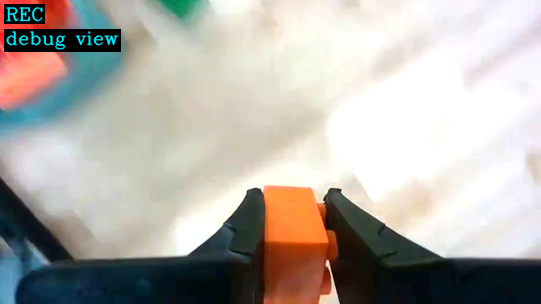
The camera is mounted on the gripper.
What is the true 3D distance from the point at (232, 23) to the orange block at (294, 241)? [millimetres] 219
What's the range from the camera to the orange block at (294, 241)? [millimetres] 78
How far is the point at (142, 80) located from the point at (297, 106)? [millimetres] 144
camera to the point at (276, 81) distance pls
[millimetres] 249
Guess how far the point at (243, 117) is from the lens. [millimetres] 254
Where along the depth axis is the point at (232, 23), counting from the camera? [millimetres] 241
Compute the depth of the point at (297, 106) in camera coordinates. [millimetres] 252
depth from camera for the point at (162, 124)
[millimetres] 255
